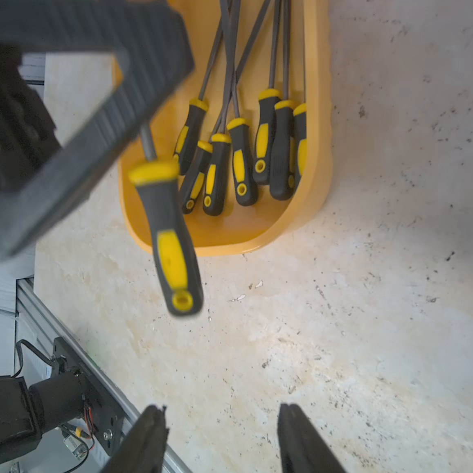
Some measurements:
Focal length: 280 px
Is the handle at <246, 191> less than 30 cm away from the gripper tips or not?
yes
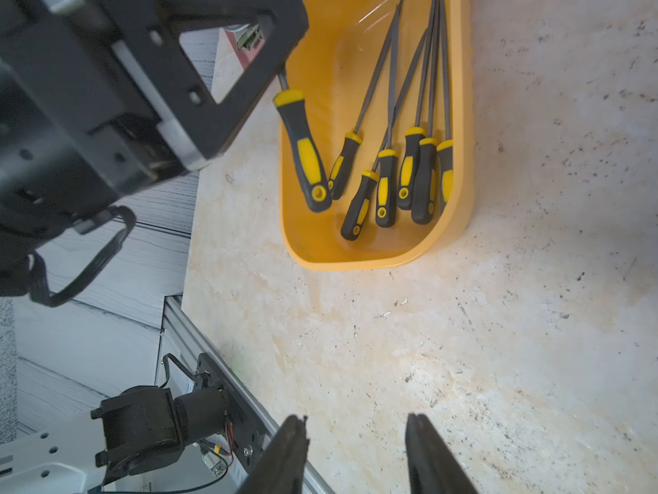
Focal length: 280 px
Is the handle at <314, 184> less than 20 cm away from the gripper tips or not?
yes
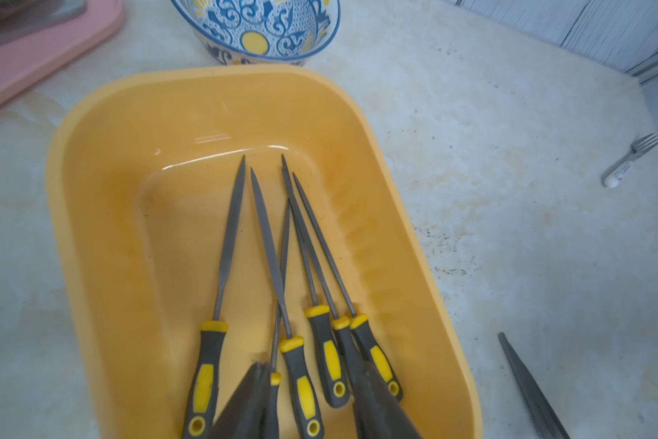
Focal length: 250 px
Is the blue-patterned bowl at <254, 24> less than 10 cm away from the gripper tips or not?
no
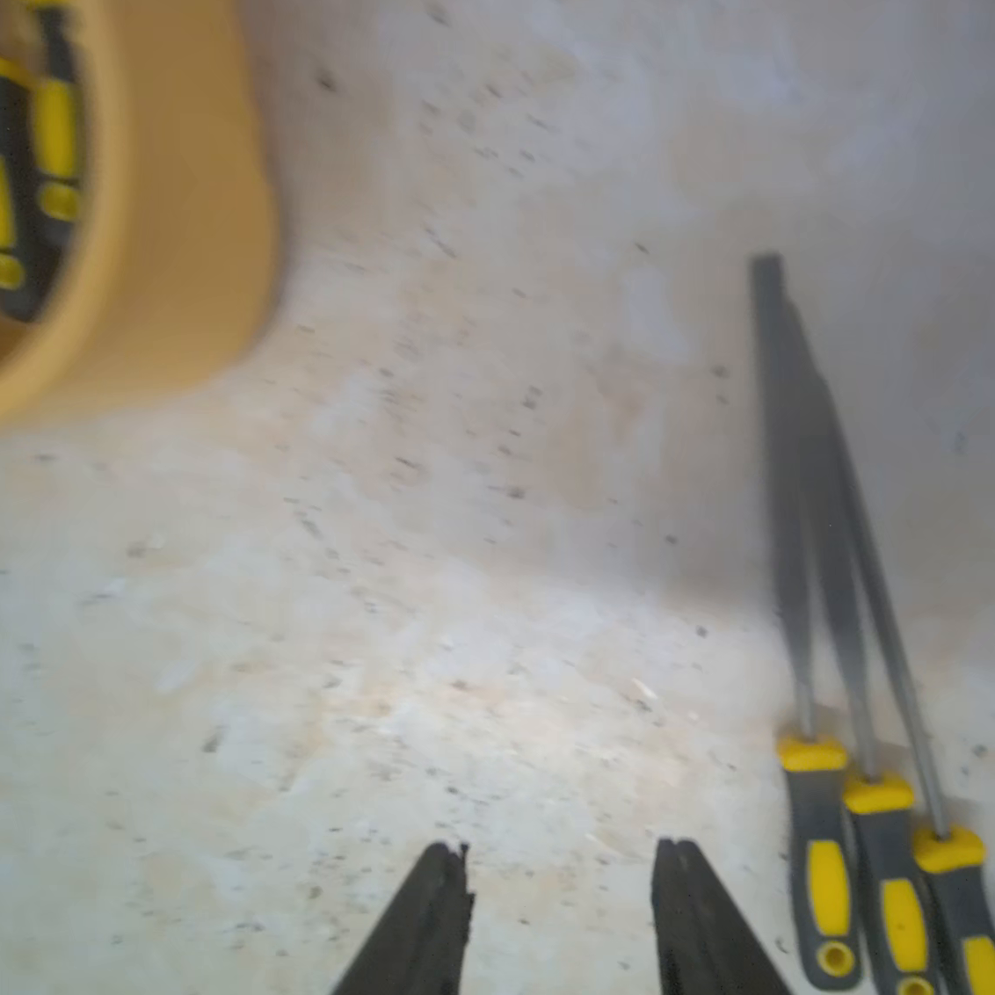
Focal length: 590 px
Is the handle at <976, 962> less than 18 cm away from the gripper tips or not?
yes
